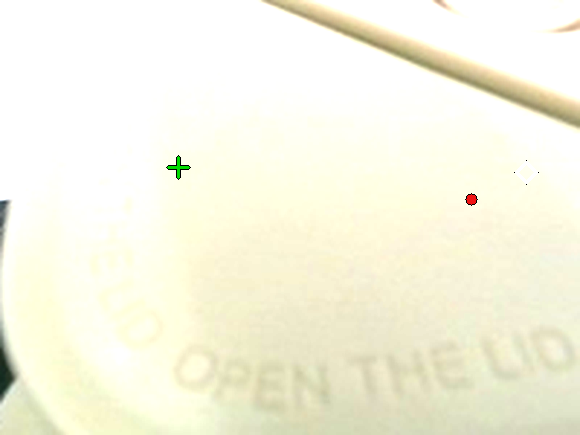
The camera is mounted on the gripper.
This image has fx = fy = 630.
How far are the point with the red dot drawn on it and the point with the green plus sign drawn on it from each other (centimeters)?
Around 1.5cm
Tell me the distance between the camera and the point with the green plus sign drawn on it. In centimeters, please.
Around 3.2cm
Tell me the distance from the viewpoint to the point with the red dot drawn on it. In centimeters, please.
Around 3.2cm
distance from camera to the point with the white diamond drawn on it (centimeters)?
Around 3.3cm
